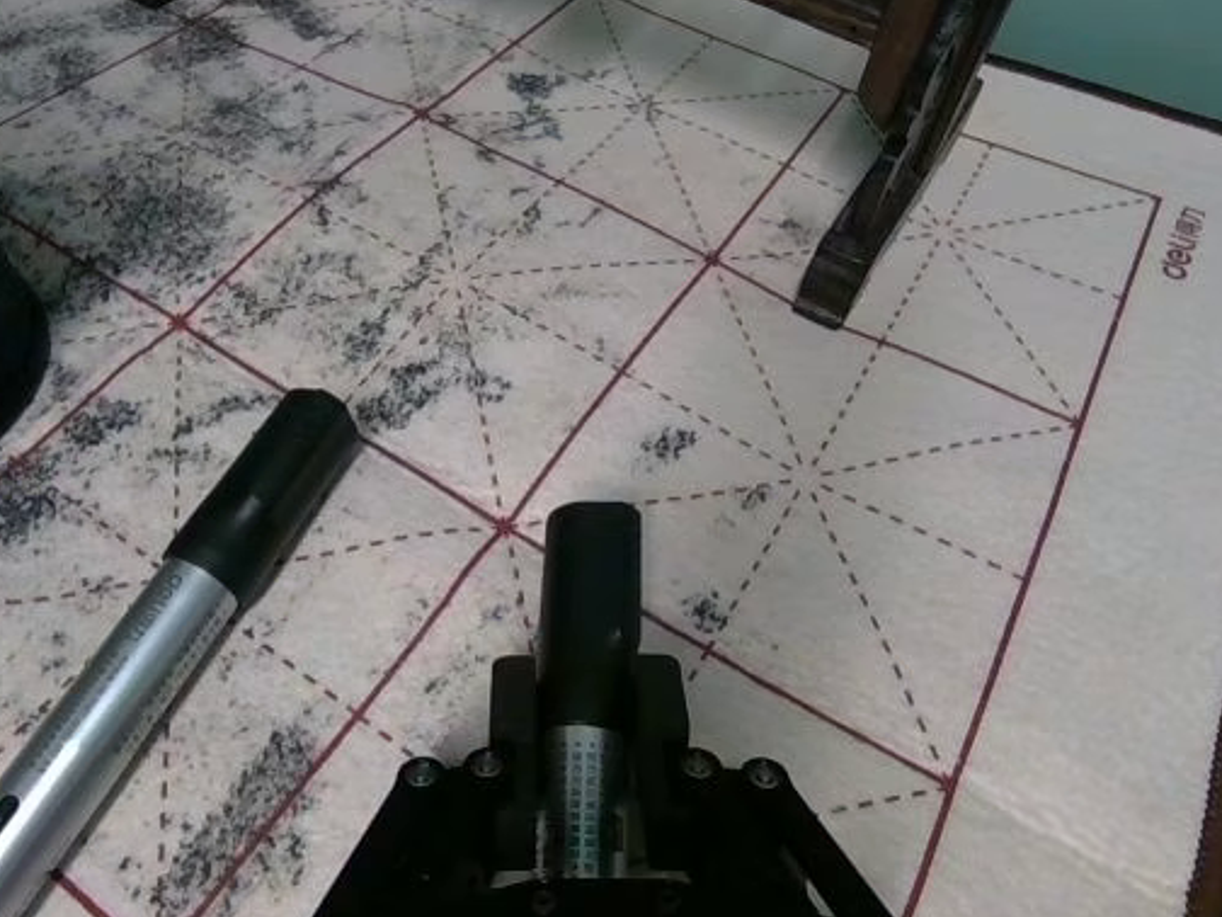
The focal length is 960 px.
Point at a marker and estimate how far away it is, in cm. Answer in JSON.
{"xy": [250, 517], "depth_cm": 18.9}
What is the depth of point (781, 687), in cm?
18.7
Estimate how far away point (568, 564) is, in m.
0.161
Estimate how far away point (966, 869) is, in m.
0.166
